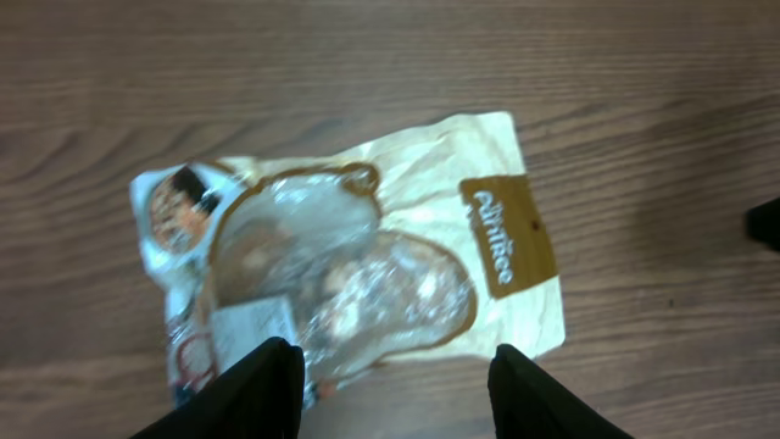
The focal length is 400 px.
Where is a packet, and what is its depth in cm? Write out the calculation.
Pixel: (367, 251)
Opposite edges: (167, 298), (545, 230)
Size in pixels = √((545 - 167)² + (298 - 230)²) = 384 px
Actual size ≈ 22.9 cm
Depth = focal length · actual size / size in pixels = 400 · 22.9 / 384 = 23.9 cm
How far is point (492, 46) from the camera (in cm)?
26.8
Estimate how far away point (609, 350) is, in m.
0.257
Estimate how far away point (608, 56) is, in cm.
28.4
